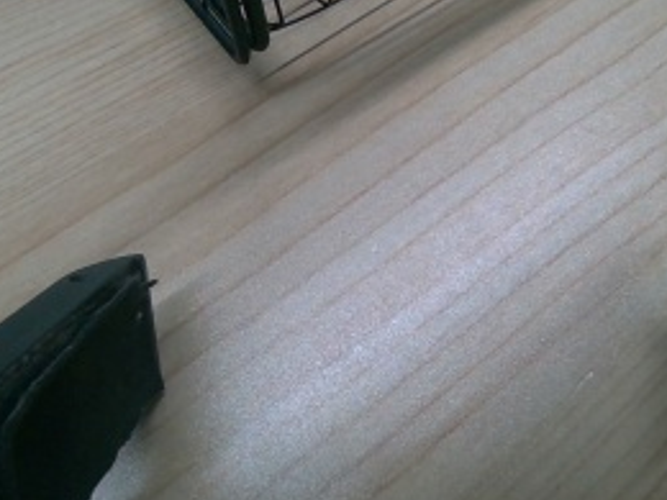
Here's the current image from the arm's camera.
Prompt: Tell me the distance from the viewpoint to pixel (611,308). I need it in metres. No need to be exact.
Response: 0.10m.

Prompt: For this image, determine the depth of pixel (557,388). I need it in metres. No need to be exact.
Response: 0.09m.

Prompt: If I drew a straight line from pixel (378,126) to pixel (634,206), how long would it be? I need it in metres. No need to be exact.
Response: 0.05m.

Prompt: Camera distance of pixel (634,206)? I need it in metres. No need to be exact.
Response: 0.11m.

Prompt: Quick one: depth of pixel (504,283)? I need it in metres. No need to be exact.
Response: 0.10m.

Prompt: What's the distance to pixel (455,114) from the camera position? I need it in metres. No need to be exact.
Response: 0.12m.

